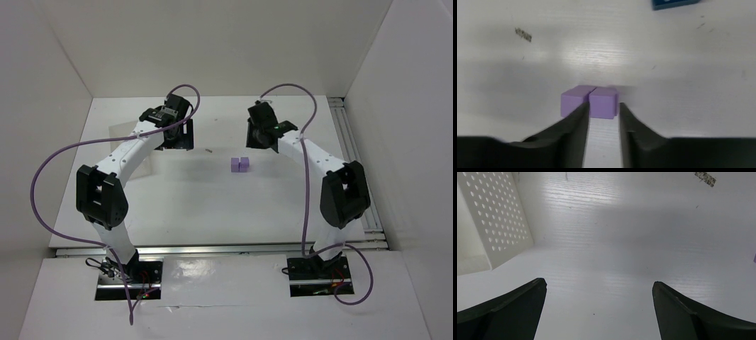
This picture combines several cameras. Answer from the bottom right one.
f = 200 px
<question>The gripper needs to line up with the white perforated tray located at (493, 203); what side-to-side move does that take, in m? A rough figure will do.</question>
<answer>0.12 m left.</answer>
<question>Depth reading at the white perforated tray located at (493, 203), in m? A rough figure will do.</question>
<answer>Approximately 0.22 m.</answer>
